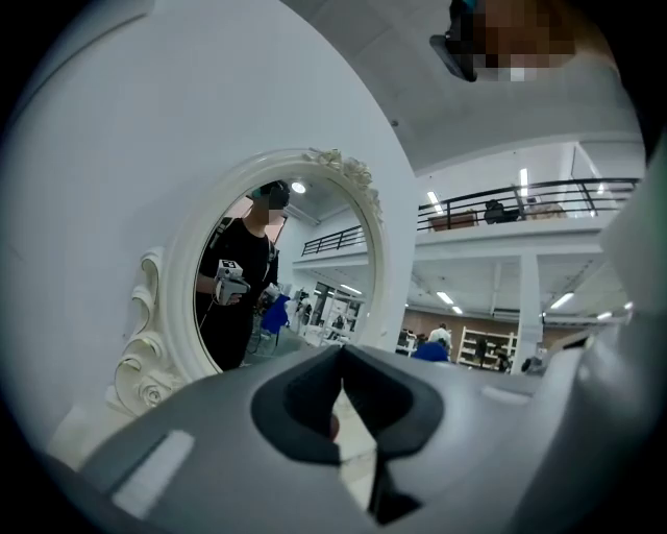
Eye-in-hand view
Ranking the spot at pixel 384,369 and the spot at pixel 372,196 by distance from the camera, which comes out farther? The spot at pixel 372,196
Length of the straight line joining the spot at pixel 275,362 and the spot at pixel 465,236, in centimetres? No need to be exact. Approximately 289 cm
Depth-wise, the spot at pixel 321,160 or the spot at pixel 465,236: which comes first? The spot at pixel 321,160
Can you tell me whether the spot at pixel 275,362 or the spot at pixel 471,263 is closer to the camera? The spot at pixel 275,362
